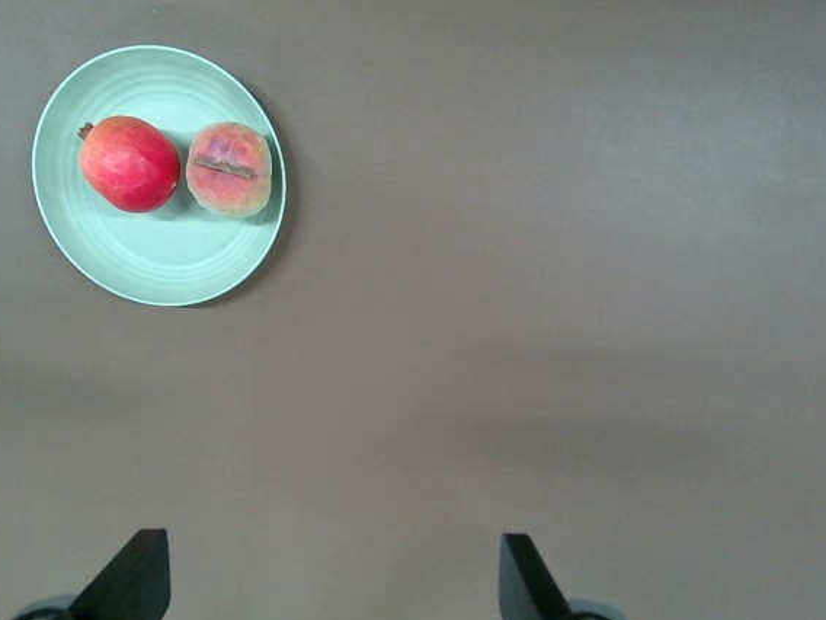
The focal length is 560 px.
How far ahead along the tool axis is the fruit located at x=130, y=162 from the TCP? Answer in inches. Roughly 12.4 inches.
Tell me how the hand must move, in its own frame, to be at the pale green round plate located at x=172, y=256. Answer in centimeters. 18.3 centimeters to the left; 9.5 centimeters up; 39.2 centimeters forward.
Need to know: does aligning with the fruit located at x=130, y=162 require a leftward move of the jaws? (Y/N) Y.
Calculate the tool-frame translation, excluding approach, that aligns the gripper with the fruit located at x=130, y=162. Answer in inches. 7.4 inches to the left; 6.7 inches up.
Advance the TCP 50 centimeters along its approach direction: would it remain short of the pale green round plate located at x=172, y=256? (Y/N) N.
